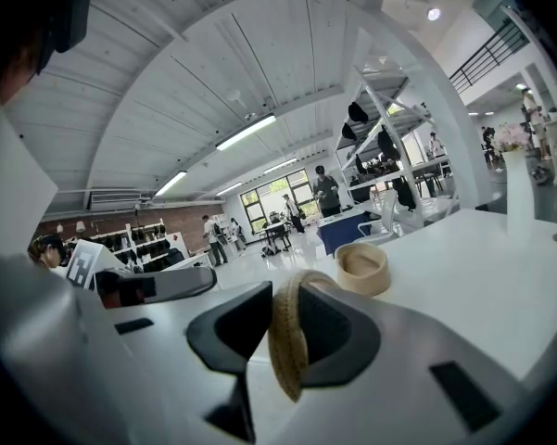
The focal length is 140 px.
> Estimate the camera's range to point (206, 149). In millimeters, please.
Approx. 2646 mm
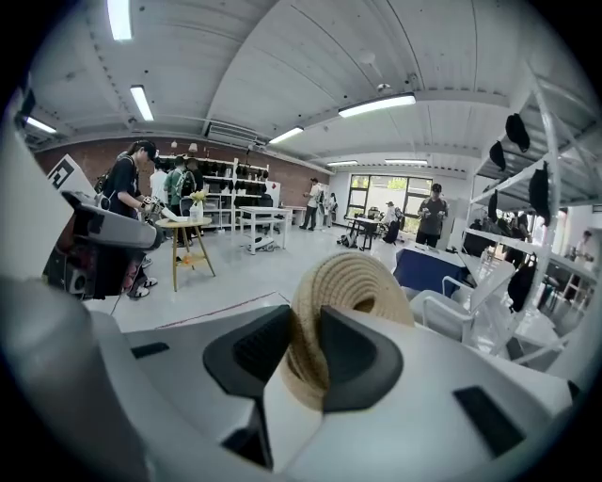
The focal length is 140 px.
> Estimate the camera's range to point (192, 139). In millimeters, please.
Approx. 2905 mm
